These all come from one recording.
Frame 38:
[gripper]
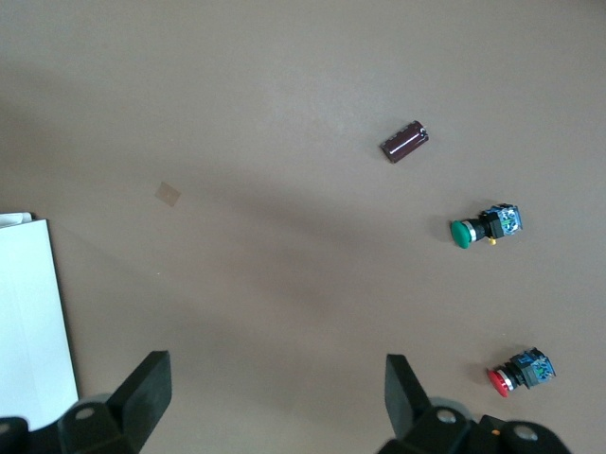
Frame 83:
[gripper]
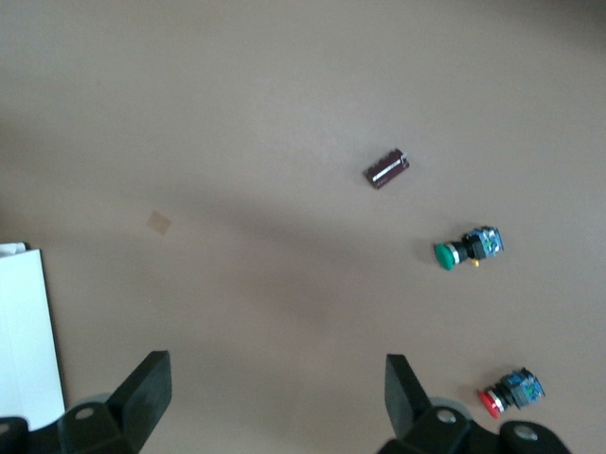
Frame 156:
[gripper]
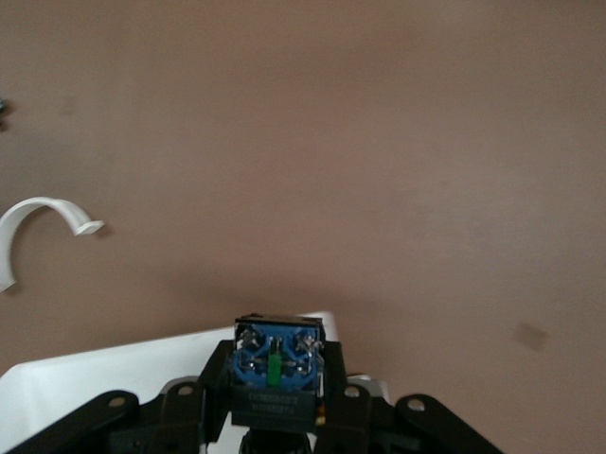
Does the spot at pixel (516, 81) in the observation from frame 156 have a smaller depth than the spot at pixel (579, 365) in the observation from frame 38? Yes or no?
Yes.
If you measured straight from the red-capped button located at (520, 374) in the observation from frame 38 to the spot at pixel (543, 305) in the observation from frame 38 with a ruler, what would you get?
0.100 m.
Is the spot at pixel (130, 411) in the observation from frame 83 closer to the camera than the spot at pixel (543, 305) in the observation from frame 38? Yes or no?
Yes.
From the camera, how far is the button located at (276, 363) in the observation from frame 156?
0.135 m.
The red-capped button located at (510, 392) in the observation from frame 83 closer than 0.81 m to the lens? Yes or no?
Yes.
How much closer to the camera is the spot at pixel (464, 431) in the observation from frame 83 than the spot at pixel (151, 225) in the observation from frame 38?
0.410 m.
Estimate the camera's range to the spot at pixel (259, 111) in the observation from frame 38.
0.470 m.
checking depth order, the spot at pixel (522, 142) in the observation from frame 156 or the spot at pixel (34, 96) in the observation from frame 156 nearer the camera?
The spot at pixel (522, 142) in the observation from frame 156.
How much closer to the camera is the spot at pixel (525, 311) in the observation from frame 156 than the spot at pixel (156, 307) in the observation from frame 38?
0.120 m.
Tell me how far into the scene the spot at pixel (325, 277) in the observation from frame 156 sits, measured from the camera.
0.460 m.
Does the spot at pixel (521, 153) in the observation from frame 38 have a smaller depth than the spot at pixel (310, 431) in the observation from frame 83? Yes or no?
Yes.
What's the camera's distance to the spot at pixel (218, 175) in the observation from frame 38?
0.490 m.
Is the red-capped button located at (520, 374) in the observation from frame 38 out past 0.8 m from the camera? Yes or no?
No.
